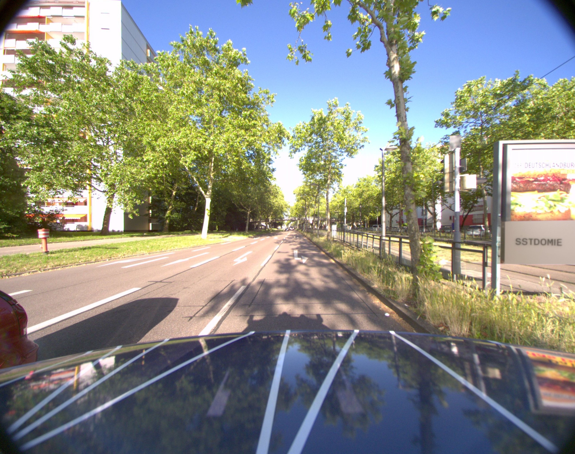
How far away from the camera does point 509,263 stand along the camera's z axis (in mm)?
3151

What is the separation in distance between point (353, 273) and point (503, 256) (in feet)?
12.1

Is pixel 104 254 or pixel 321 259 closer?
pixel 321 259

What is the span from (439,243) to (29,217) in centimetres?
3279

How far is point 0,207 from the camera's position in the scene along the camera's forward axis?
13.3 metres

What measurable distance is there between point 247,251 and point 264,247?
2.65 metres

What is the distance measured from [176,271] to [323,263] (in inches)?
246

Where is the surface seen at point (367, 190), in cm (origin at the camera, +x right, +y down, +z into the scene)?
(1655, -809, 4224)

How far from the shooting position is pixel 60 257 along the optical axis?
996 centimetres

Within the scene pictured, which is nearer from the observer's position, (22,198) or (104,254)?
(104,254)

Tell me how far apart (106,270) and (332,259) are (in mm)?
9974

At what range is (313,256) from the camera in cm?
1132

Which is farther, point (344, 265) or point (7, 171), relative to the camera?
point (7, 171)

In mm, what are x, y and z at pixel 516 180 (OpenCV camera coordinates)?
(3529, -758, 3129)

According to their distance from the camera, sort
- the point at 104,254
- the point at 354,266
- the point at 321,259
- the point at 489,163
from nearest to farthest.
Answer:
the point at 354,266 → the point at 321,259 → the point at 104,254 → the point at 489,163

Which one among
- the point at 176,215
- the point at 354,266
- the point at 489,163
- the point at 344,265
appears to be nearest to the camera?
the point at 354,266

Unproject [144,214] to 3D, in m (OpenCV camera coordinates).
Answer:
(-28.85, -3.04, 40.29)

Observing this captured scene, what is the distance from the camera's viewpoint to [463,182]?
5485 millimetres

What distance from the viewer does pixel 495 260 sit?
3.24m

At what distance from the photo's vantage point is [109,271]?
28.0 ft

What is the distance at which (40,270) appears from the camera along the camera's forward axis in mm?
8110

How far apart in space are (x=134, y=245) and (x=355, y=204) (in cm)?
5008

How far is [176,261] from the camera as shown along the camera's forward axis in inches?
433
